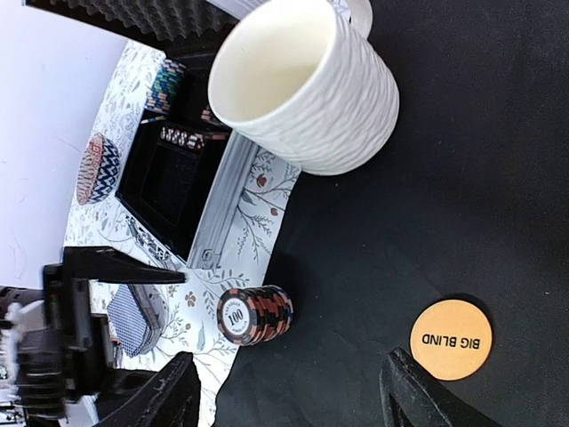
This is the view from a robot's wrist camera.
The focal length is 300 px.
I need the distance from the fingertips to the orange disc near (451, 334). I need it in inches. Approximately 4.2 inches
